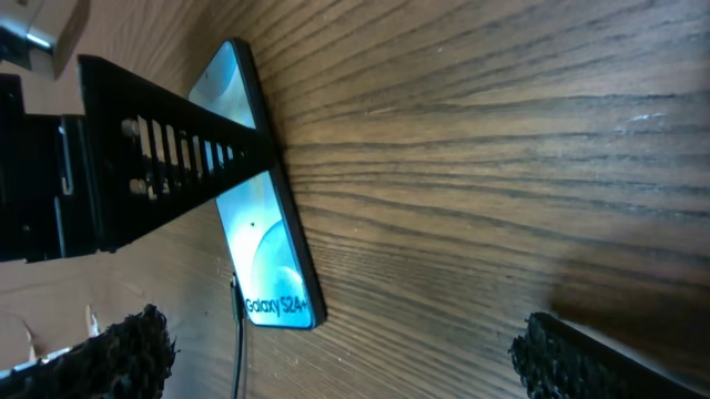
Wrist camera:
**Must the end effector translate rightward to align with the phone?**
No.

